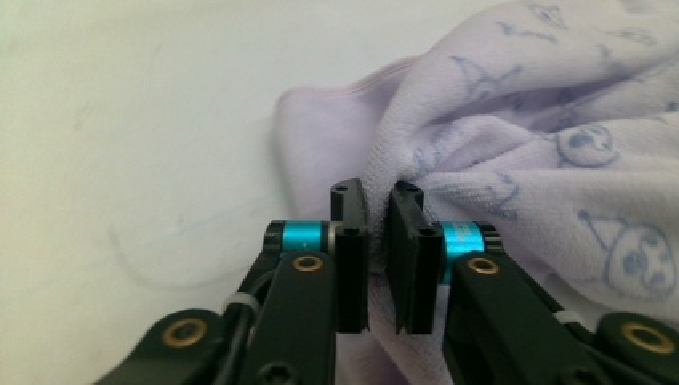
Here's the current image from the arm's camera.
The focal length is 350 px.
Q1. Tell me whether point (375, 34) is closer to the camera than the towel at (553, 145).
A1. No.

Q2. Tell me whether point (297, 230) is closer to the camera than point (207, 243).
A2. Yes.

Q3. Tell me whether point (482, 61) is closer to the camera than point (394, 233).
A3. No.

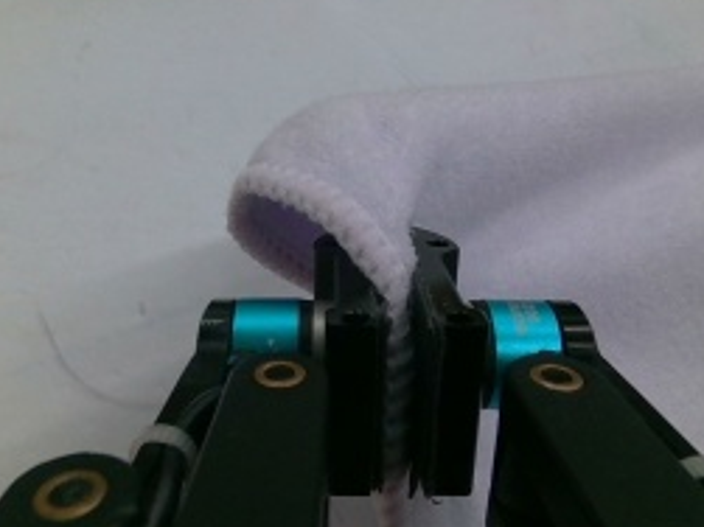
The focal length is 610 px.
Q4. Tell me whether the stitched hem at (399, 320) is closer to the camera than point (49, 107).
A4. Yes.

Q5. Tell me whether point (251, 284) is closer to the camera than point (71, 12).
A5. Yes.

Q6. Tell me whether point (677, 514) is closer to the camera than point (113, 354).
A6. Yes.

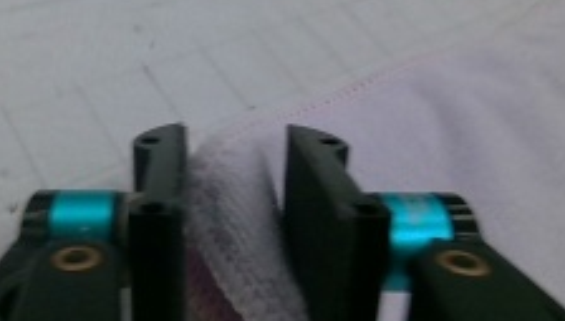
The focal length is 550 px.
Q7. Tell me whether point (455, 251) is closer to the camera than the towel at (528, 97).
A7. Yes.

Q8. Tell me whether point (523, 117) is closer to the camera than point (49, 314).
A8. No.

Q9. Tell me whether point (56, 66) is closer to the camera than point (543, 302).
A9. No.

